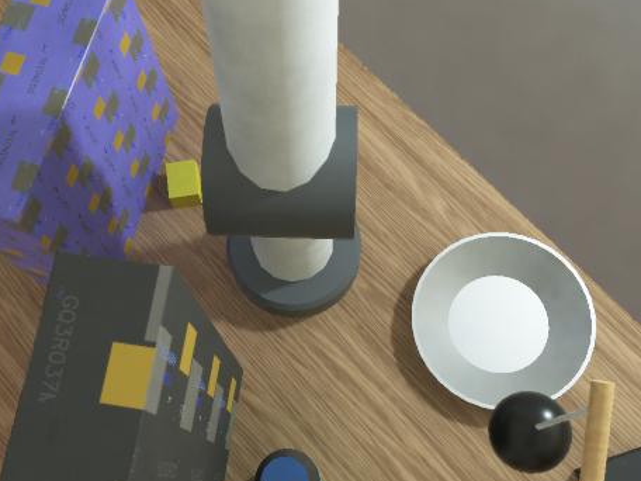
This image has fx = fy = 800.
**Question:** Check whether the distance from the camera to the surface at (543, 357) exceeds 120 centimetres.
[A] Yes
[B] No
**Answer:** [B]

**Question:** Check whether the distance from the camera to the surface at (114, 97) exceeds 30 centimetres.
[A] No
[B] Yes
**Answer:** [B]

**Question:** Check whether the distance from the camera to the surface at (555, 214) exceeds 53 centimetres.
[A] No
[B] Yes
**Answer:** [B]

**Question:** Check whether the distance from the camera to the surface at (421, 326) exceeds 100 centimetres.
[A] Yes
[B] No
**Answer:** [B]

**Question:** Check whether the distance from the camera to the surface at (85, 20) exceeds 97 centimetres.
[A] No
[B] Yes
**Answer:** [A]

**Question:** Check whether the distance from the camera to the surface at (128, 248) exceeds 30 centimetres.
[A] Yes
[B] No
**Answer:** [A]

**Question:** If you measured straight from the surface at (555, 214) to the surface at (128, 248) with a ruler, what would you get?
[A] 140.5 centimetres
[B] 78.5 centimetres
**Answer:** [B]

